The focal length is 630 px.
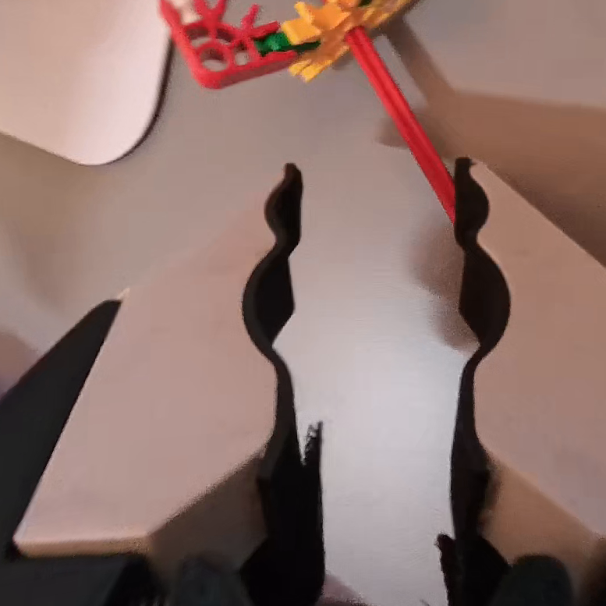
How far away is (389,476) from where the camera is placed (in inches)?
7.31

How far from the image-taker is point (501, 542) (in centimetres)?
7.4

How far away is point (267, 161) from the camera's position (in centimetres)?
18.9

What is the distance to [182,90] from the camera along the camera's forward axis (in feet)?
0.660

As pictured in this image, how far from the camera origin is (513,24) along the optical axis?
0.145 metres

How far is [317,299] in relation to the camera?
0.188m

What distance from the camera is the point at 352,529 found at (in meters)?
0.195

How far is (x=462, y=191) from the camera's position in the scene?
121 millimetres

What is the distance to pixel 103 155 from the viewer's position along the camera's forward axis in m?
0.219
